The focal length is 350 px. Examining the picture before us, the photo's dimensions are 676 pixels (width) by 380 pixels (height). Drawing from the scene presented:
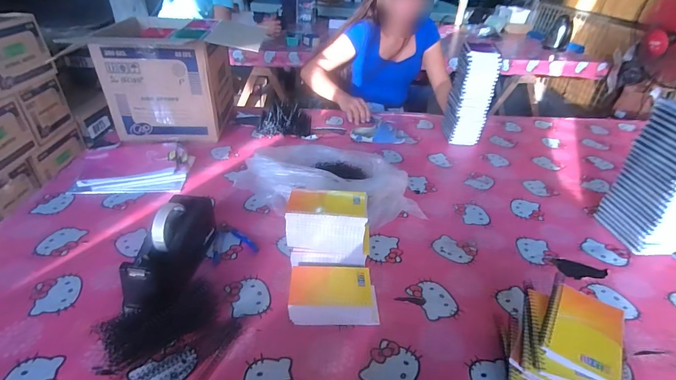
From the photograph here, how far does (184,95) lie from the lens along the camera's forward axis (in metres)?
1.001

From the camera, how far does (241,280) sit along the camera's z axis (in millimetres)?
638

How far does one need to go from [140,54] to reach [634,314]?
1.233m

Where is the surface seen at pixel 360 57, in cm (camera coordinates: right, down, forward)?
(9.1, -53.2, 140.3)

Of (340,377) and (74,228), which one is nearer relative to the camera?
(340,377)

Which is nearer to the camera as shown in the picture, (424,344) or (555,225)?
(424,344)

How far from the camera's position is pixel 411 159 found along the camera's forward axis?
1052mm

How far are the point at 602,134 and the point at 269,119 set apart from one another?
1.183 meters

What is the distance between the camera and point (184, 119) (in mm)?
1044

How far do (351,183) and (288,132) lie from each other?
448 mm

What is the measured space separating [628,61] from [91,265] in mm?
2840

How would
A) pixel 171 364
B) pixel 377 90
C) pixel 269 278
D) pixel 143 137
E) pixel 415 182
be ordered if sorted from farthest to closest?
pixel 377 90
pixel 143 137
pixel 415 182
pixel 269 278
pixel 171 364

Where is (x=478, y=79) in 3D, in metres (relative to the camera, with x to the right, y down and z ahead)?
(0.413, -0.326, 1.035)

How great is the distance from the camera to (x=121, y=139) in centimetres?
105.2

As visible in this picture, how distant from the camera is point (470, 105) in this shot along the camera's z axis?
1.081 meters

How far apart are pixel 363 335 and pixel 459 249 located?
0.965ft

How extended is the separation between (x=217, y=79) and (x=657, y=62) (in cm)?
210.3

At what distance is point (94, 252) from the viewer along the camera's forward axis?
66.9 centimetres

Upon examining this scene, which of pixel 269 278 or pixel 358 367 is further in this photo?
pixel 269 278

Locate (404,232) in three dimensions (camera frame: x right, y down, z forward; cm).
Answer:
(14.3, 9.2, 76.3)

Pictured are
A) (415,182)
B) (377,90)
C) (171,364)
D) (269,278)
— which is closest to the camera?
(171,364)

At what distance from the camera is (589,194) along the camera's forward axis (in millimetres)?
934

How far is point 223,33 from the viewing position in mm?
1002
